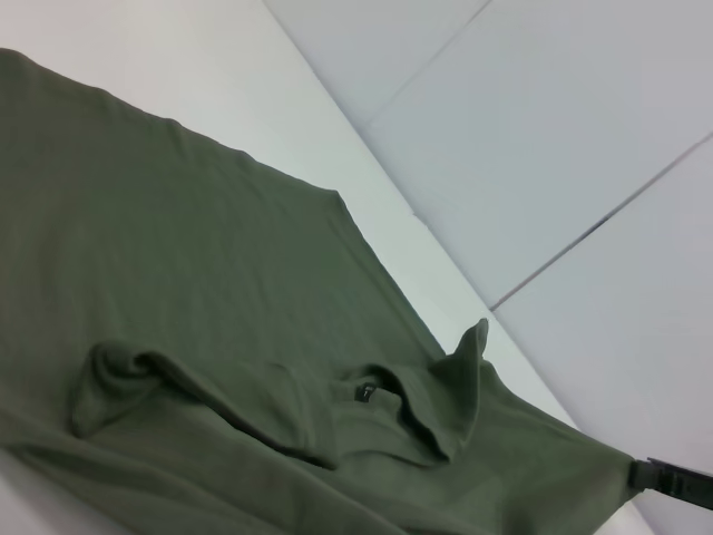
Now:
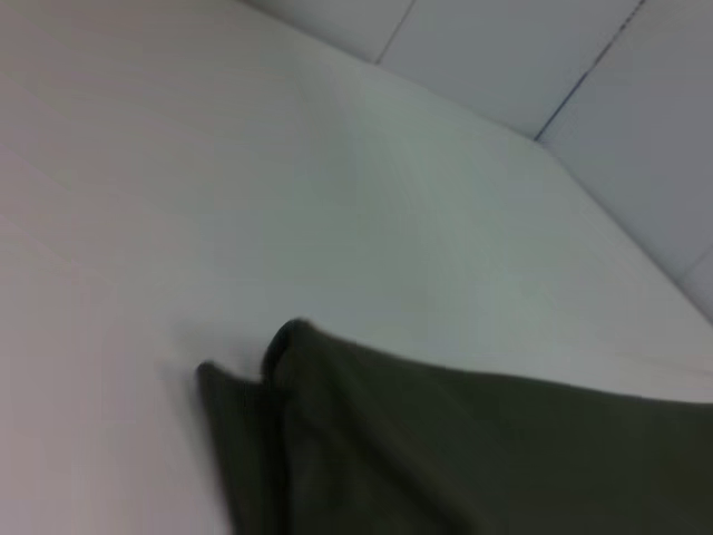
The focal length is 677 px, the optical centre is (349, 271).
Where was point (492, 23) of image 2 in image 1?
out of view
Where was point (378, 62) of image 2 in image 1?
out of view
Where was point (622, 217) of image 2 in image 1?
[319, 71]
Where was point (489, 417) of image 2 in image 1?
[151, 139]
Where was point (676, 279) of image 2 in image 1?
[358, 127]
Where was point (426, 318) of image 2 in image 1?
[97, 54]
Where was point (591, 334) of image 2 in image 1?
[268, 130]
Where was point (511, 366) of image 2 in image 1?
[183, 118]
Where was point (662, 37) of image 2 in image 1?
out of view
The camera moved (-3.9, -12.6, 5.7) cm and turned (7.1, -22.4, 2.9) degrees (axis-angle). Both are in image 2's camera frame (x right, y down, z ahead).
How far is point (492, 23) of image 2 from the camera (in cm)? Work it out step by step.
In image 1: out of view, so can't triangulate
Depth ≈ 106.7 cm
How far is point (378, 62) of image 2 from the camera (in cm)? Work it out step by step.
In image 1: out of view, so can't triangulate
Depth ≈ 104.0 cm
